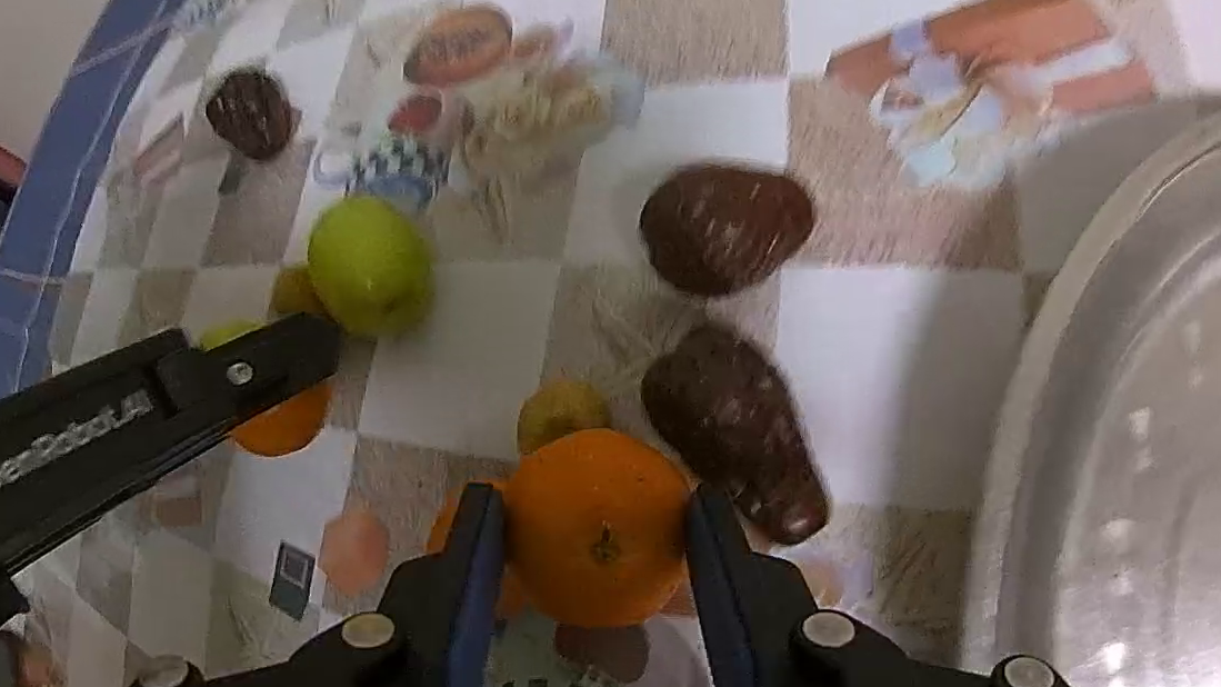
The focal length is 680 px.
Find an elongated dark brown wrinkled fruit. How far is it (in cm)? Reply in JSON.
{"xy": [717, 399], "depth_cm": 14.9}
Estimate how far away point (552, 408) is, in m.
0.172
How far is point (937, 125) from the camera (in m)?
0.171
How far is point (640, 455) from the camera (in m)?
0.127
